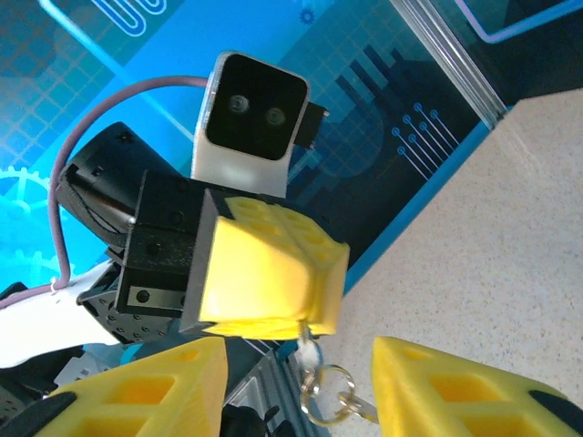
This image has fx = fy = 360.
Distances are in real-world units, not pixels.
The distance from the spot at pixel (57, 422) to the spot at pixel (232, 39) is 73.2cm.
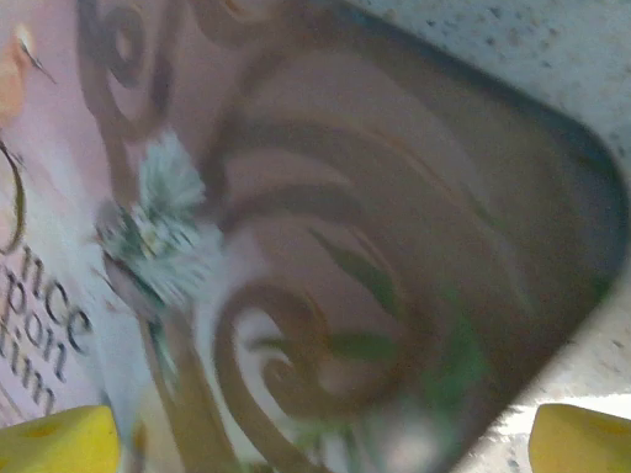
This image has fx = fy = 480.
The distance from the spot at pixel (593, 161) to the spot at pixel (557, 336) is 4.6cm.
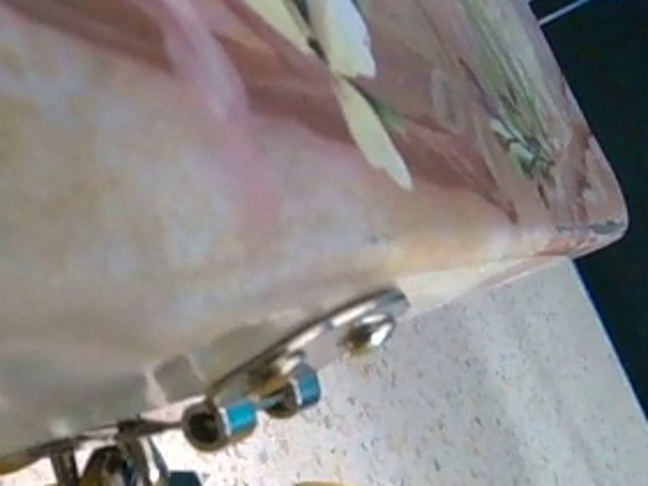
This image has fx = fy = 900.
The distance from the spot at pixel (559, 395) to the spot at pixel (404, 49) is 35.0cm.
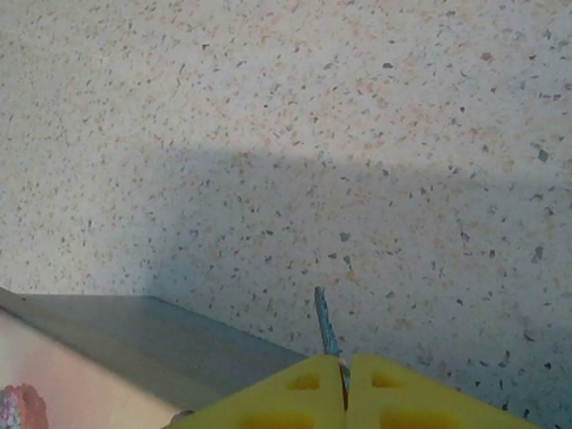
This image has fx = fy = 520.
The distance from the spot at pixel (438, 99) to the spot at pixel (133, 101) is 18.4cm.
